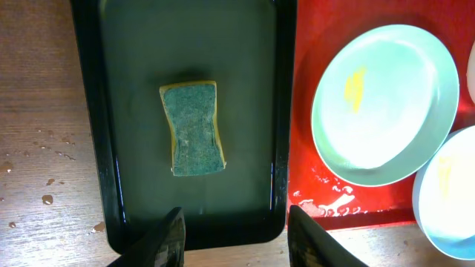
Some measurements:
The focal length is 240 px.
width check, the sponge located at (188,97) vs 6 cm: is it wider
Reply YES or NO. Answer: NO
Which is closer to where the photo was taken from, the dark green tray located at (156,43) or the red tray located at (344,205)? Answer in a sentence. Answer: Between the dark green tray located at (156,43) and the red tray located at (344,205), the one more in the foreground is the dark green tray.
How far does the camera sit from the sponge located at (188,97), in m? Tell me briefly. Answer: The sponge located at (188,97) sits 0.232 m from the camera.
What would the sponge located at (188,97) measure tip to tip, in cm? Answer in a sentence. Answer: The real-world length of the sponge located at (188,97) comes to approximately 9.3 cm.
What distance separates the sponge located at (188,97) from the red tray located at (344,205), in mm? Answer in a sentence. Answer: The 3D distance between the sponge located at (188,97) and the red tray located at (344,205) comes to 247 mm.
